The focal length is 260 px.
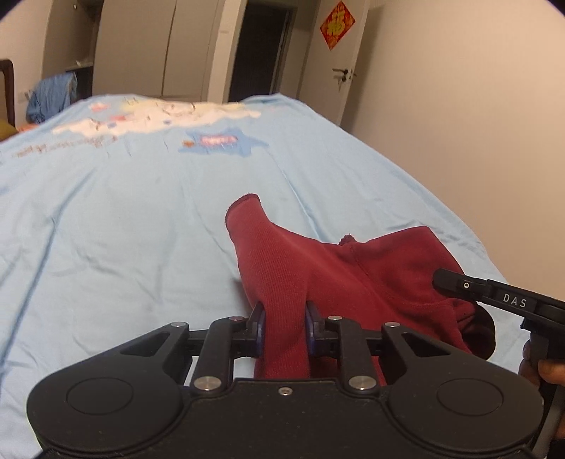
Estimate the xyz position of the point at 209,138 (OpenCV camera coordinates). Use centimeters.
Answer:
(-23.7, -32.1, 74.8)

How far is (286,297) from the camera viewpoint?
15.2 cm

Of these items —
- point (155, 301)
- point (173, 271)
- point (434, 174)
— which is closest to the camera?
point (155, 301)

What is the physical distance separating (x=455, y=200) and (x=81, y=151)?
1885mm

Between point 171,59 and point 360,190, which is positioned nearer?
point 360,190

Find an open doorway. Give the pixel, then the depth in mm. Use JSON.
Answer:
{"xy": [260, 53], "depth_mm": 3359}

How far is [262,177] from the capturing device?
55.5 centimetres

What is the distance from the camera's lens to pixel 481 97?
1.082 metres

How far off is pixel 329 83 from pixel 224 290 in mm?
2402

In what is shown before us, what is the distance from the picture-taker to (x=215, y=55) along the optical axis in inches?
83.22

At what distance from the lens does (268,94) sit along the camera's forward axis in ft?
12.491

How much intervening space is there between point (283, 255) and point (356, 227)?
0.317 meters

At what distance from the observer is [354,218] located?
1.616ft

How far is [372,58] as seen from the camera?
6.510ft

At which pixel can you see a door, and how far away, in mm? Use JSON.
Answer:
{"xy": [339, 60], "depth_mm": 1901}

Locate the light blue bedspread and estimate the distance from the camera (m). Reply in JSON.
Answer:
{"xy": [124, 230], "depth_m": 0.342}

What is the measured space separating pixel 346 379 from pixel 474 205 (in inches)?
65.93

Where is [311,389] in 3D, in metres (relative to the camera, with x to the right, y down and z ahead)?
(0.006, 0.036, 0.058)

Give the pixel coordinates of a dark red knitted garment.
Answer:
(371, 272)

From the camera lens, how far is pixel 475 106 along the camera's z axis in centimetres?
114.3

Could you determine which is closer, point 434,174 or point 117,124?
point 117,124
